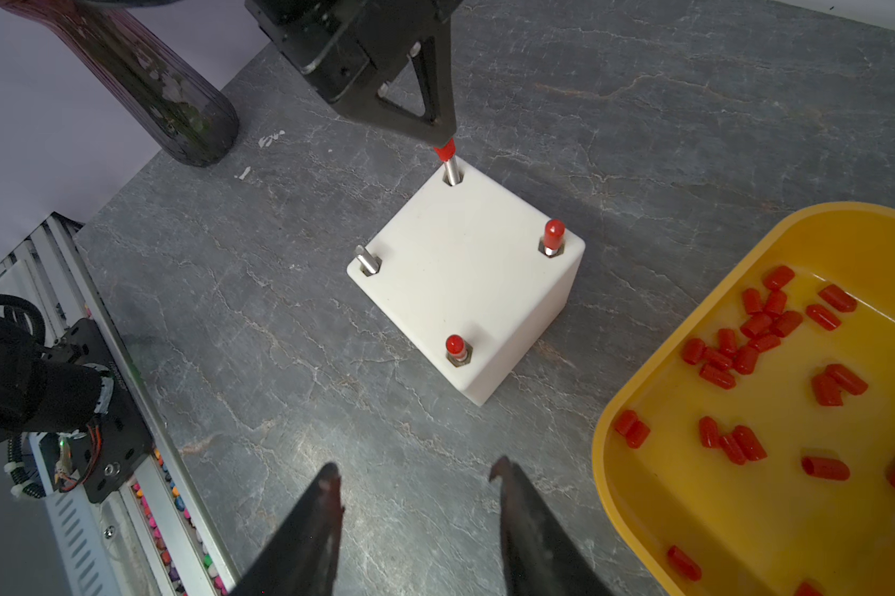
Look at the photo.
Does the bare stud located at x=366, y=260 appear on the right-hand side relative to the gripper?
no
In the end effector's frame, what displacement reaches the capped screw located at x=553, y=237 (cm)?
7.3 cm right, 2.1 cm up, 12.4 cm forward
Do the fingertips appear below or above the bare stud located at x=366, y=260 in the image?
below
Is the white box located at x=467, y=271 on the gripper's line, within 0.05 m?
yes
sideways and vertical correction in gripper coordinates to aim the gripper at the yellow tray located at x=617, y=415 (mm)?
118 mm right, 74 mm down
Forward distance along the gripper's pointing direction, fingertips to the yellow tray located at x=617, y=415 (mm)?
about 97 mm
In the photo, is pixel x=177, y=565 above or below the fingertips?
below
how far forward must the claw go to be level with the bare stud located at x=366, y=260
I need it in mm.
about 145 mm
